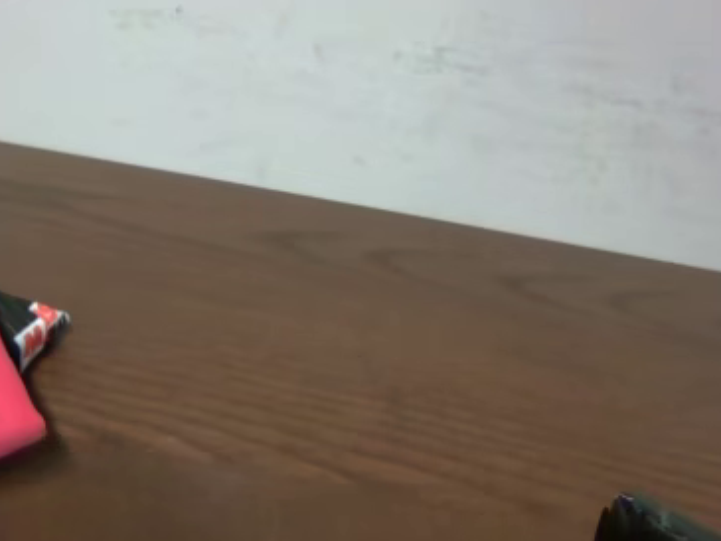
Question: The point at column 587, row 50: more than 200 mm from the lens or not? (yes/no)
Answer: Yes

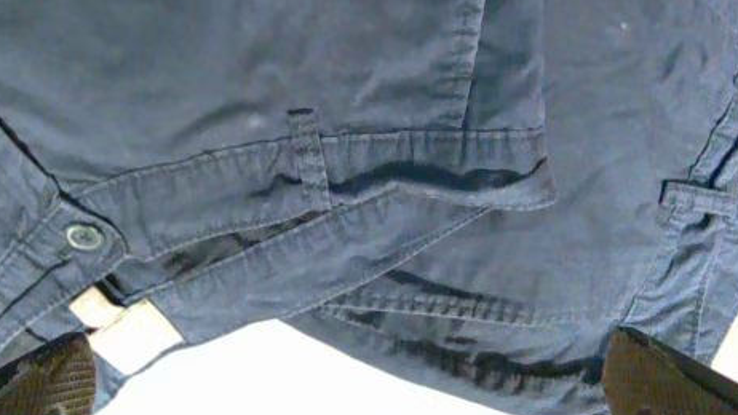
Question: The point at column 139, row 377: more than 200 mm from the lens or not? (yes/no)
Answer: Yes

